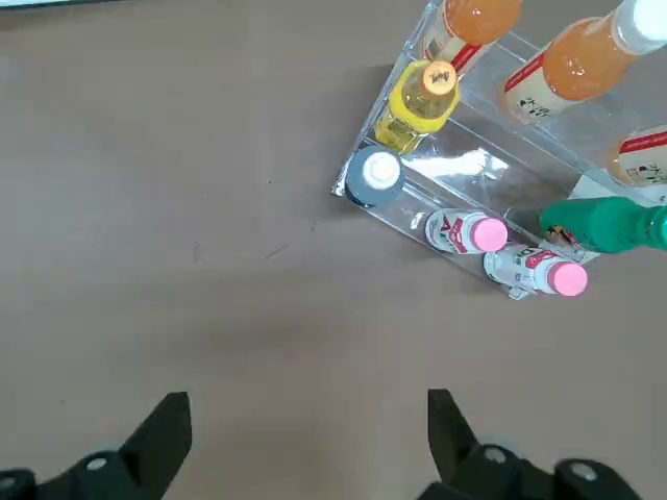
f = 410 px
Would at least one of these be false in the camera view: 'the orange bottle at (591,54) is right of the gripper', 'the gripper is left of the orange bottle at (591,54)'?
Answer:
no
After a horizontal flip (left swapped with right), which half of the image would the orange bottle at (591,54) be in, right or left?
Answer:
left
